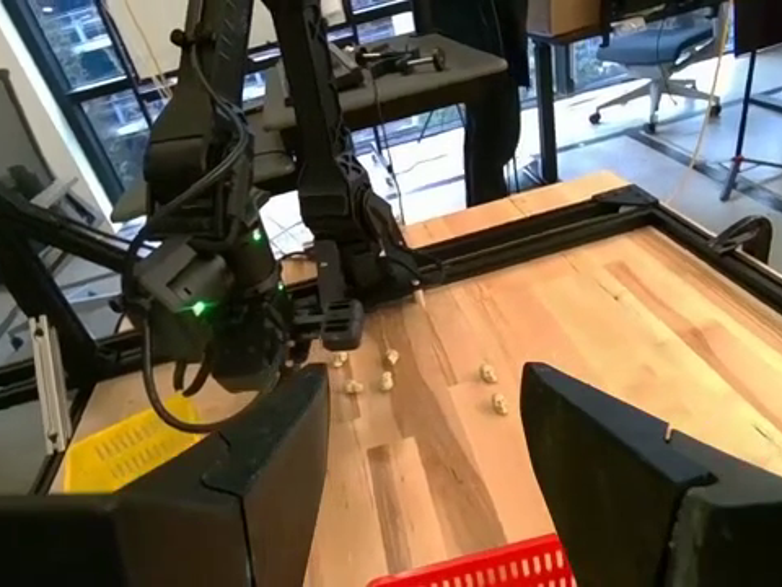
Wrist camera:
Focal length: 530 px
The small pale whitish trinket near (500,410) sits 0.382m from the gripper's fingertips.
